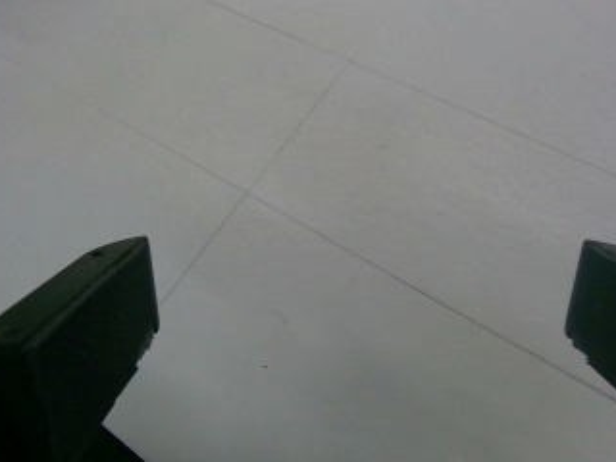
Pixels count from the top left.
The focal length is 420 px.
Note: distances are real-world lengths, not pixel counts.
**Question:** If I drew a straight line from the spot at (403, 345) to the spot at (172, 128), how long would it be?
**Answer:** 6.0 inches.

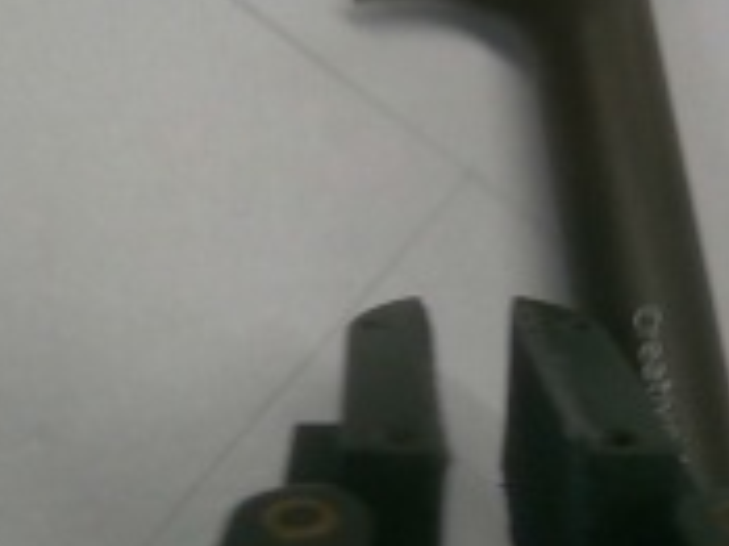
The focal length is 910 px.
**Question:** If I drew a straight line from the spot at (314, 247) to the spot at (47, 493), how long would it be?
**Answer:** 2.2 inches.

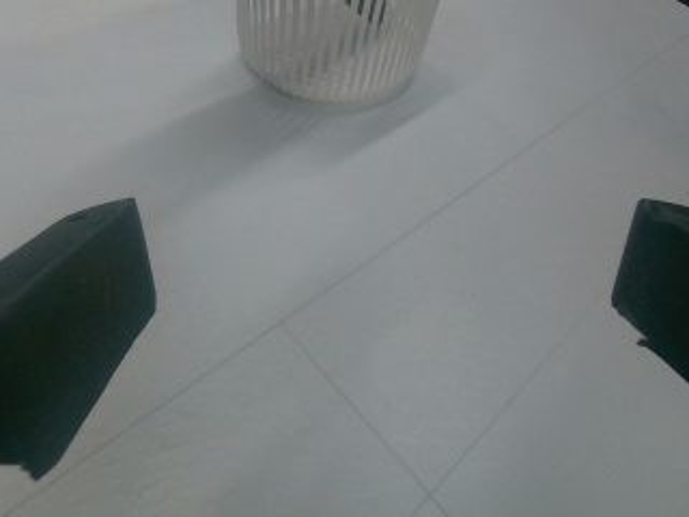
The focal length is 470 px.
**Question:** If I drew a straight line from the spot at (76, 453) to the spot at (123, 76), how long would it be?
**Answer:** 8.4 inches.

